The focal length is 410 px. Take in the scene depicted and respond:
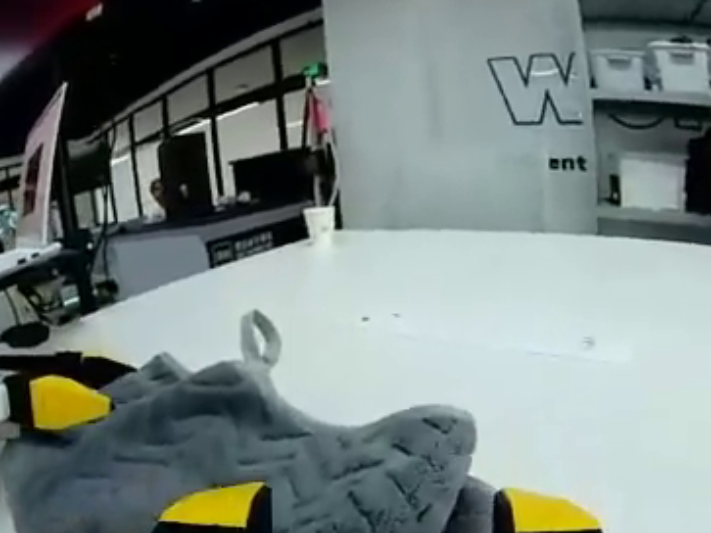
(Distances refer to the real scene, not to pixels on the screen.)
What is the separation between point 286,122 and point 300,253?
314.3cm

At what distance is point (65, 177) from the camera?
1.987 ft

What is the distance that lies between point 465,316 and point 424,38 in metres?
2.426

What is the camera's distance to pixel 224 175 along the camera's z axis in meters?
4.210

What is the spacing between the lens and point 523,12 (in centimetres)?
209.2

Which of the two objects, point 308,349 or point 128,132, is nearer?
point 308,349

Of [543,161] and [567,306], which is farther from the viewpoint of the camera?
[543,161]

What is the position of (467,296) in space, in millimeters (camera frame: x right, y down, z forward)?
(135, 36, 487)

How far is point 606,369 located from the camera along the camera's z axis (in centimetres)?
27.4

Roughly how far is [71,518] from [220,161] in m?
4.512

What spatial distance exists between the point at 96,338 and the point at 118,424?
1.248 feet

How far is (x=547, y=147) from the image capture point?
227.4cm

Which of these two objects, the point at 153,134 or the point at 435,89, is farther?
the point at 153,134

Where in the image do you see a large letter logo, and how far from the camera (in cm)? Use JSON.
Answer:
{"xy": [533, 89], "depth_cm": 221.5}

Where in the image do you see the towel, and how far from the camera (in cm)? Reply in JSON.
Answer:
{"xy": [288, 500], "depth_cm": 12.4}

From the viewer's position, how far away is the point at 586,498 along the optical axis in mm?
157

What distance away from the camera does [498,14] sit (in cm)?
217.3

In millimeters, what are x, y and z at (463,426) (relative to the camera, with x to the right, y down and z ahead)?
(41, 60, 144)

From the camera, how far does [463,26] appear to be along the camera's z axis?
2301mm
